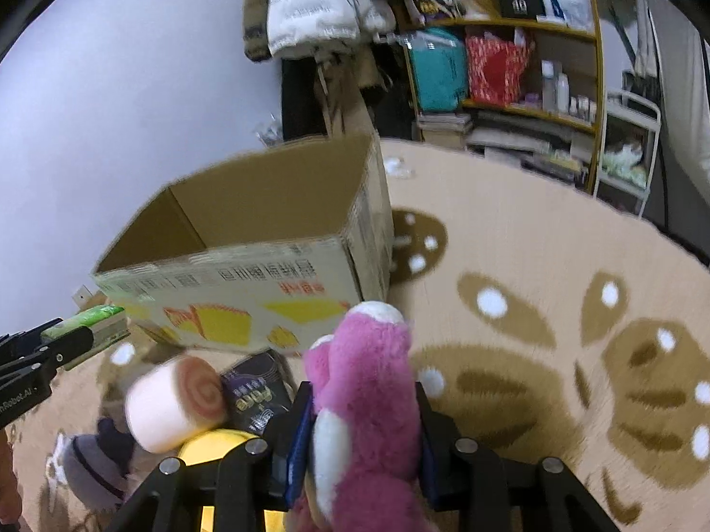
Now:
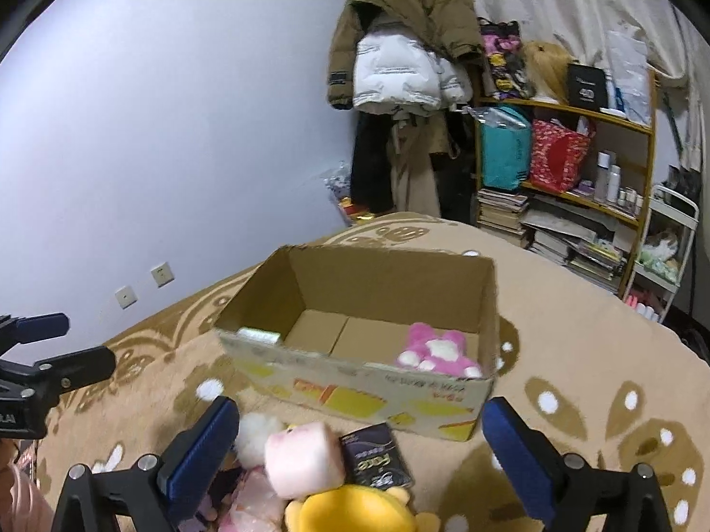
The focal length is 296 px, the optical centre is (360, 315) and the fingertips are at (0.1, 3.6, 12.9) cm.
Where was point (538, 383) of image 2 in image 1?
[475, 280]
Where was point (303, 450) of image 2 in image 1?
[155, 388]
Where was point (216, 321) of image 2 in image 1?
[98, 269]
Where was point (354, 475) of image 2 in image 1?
[232, 417]
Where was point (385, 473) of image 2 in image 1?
[264, 411]
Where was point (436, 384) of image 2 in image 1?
[273, 267]
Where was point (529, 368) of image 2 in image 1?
[461, 263]
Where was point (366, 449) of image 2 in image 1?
[243, 383]
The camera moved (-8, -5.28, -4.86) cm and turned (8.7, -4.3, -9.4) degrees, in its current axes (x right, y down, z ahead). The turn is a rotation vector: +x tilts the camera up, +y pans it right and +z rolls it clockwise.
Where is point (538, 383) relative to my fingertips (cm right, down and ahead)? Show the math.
Match in image 1: (475, 280)
Lens distortion: too large to triangulate
Estimated depth ≈ 27.8 cm
Right of the camera ≈ 19.5 cm
Down from the camera ≈ 7.5 cm
From the fingertips = (right, down, depth) - fingertips = (19.5, 7.5, 27.8) - (0.1, 3.6, 12.9) = (19.4, 3.9, 14.9) cm
If I closed now, would that point be between the fingertips? no
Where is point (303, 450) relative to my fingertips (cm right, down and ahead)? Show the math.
Match in image 1: (155, 388)
Lens distortion: too large to triangulate
Estimated depth ≈ 19.5 cm
Right of the camera ≈ -4.1 cm
Down from the camera ≈ 9.8 cm
From the fingertips = (right, down, depth) - fingertips = (-4.1, 9.8, 19.5) - (0.1, 3.6, 12.9) = (-4.2, 6.2, 6.6) cm
If I closed now, would that point be between the fingertips? no
